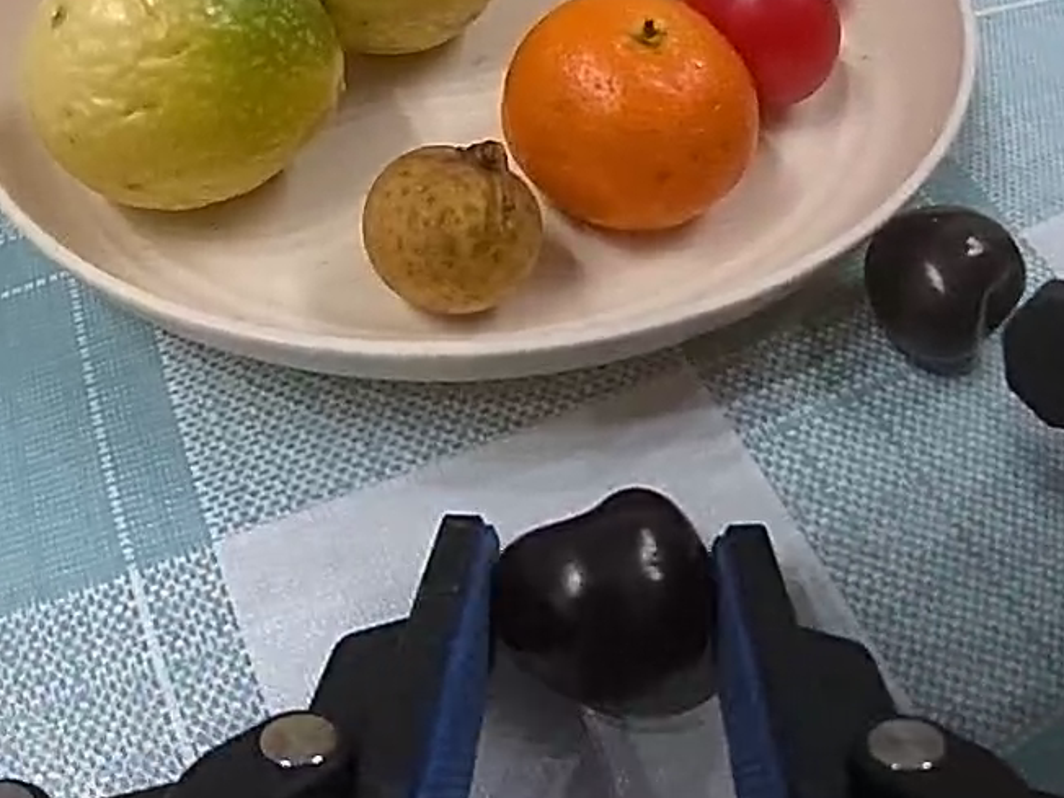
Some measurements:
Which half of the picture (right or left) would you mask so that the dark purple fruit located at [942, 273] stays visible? Left.
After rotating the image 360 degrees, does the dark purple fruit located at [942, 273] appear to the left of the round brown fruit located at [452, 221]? No.
